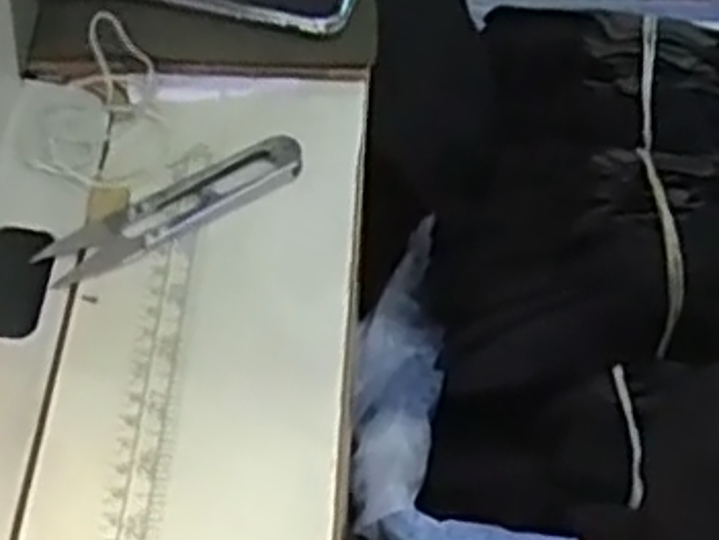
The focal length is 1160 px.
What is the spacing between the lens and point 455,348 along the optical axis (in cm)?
60.1

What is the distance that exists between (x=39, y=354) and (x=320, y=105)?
0.170 meters

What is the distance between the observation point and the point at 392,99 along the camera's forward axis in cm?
64.4

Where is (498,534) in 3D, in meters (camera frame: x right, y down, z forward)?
(0.072, 0.137, 0.594)

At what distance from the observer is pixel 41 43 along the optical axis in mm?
541

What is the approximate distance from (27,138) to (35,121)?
0.012 m

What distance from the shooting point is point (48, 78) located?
53.7 cm

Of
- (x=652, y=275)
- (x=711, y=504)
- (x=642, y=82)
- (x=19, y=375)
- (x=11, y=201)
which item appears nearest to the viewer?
(x=711, y=504)

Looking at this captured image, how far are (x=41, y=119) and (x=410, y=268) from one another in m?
0.247

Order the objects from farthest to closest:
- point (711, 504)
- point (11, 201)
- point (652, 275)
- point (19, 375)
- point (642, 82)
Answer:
point (642, 82), point (652, 275), point (11, 201), point (19, 375), point (711, 504)

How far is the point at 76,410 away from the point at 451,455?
0.765ft

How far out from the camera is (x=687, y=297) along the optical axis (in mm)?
578

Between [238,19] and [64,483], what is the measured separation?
0.232 m

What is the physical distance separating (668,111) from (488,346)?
0.185 metres

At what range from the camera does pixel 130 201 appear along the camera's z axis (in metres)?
0.488

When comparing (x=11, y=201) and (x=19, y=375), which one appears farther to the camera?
(x=11, y=201)

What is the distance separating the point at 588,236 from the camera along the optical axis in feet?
1.927

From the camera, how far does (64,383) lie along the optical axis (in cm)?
44.1

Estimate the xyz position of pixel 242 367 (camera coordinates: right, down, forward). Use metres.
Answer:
(-0.045, 0.038, 0.448)

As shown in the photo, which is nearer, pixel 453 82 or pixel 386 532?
pixel 386 532

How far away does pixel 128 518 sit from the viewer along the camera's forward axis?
0.402 m

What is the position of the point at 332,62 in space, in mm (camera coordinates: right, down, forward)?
(-12, -94, 532)

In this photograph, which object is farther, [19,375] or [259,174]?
[259,174]
